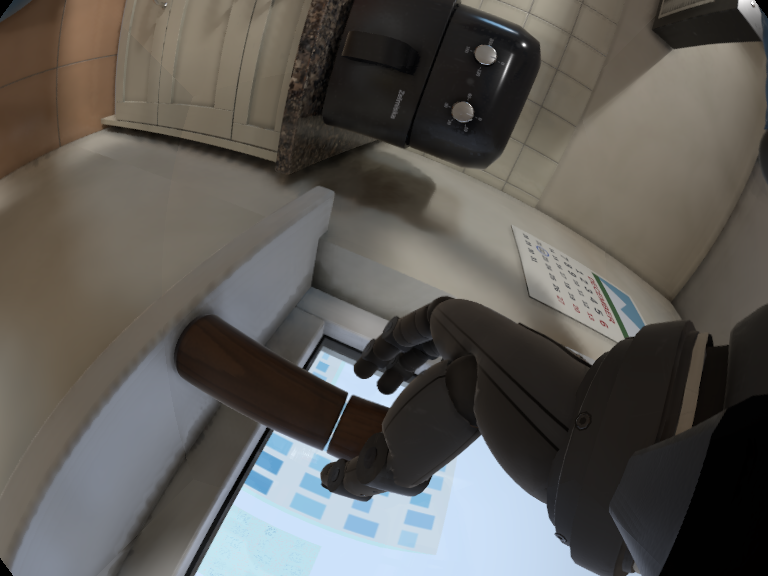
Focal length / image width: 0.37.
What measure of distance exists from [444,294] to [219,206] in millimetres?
343

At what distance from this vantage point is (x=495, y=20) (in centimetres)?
24.1

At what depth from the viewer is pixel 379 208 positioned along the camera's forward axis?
48.2 cm

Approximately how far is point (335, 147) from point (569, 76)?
0.81m

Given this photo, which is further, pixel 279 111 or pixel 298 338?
pixel 279 111

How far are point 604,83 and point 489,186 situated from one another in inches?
23.52

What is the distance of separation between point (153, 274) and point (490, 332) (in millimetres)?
317

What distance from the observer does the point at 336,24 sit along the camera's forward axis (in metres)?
0.30

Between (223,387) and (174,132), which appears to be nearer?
(223,387)

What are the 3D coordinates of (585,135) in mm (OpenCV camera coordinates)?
(687, -520, 694)

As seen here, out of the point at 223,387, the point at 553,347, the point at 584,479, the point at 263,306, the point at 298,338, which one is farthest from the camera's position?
the point at 298,338

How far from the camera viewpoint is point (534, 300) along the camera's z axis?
1.347ft

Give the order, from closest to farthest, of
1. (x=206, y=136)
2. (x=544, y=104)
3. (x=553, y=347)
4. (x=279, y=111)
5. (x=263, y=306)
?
(x=553, y=347)
(x=263, y=306)
(x=279, y=111)
(x=206, y=136)
(x=544, y=104)

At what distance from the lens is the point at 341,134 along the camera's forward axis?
0.55 m

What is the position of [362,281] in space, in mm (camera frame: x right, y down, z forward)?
(-29, -9, 384)

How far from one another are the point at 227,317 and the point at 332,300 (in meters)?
0.20

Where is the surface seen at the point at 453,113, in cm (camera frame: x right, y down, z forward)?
(9.3, -23.3, 32.1)

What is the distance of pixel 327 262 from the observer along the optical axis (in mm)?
382

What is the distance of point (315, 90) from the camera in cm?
36.6

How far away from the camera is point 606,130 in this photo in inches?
25.61

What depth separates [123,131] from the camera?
20.79 inches

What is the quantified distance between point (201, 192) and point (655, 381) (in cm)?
50.9

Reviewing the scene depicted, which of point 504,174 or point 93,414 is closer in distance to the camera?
point 93,414
